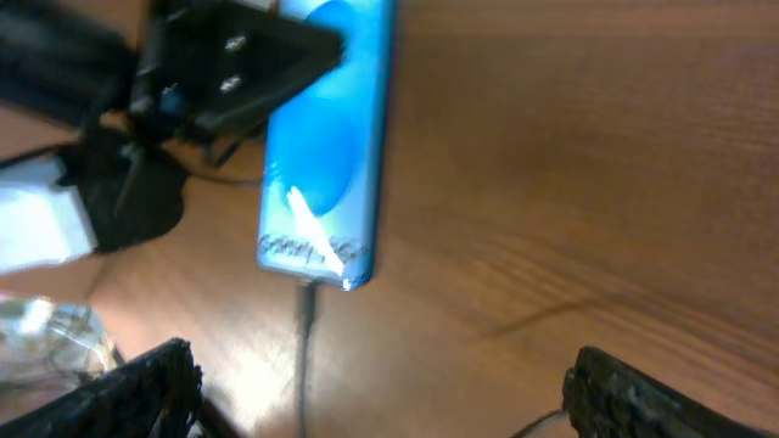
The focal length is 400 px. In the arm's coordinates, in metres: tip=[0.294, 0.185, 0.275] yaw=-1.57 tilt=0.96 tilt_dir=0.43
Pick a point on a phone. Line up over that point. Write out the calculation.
Phone: pixel (325, 127)
Going straight down, the gripper lands at: (565, 381)
Offset right in the image ~ -0.049 m
Offset up in the image ~ 0.104 m
Image right, in the arm's axes = (cos(yaw), sin(yaw)) = (cos(-1.57), sin(-1.57)) = (0.001, -1.000)
Image up, in the arm's axes = (-sin(yaw), cos(yaw)) = (1.000, 0.001)
Move = offset right * image right + offset up * image up = -0.049 * (0.001, -1.000) + 0.104 * (1.000, 0.001) = (0.104, 0.049) m
Goal = tip + move = (0.294, 0.185) + (0.104, 0.049) = (0.398, 0.234) m
Length of the move = sqrt(0.104**2 + 0.049**2) = 0.115 m
Lined up before moving (within 0.02 m)? 0.115 >= 0.02, so no
